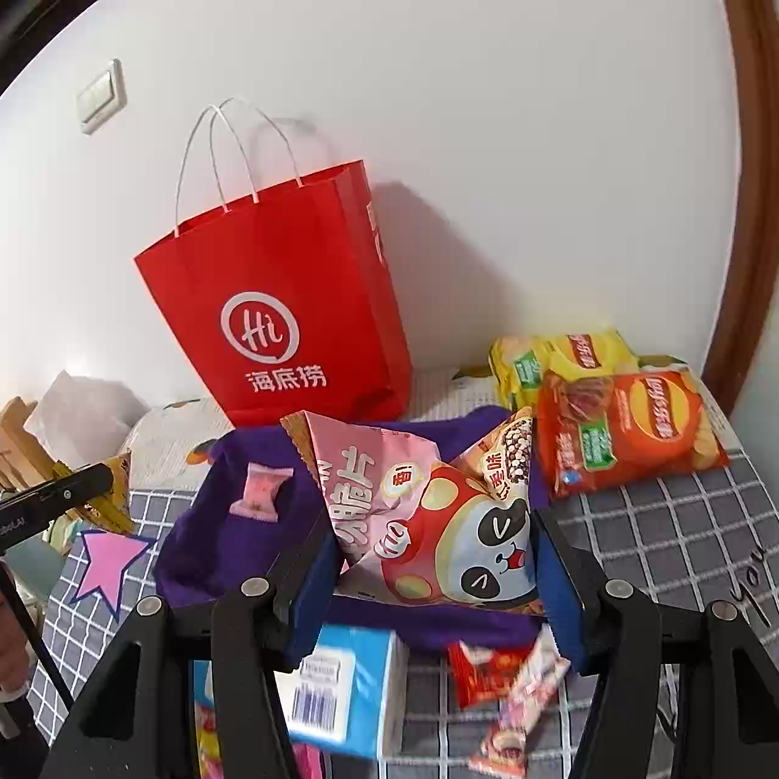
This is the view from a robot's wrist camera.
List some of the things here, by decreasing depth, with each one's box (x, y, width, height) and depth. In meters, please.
yellow chip bag: [489, 329, 150, 81]; 0.386 m
pink wrapped candy bar: [229, 462, 65, 61]; 0.354 m
purple cloth: [154, 407, 395, 244]; 0.318 m
red chip bag: [537, 370, 192, 127]; 0.312 m
red paper bag: [135, 161, 276, 265]; 0.299 m
red snack packet: [448, 642, 83, 67]; 0.206 m
blue white box: [194, 625, 214, 134]; 0.179 m

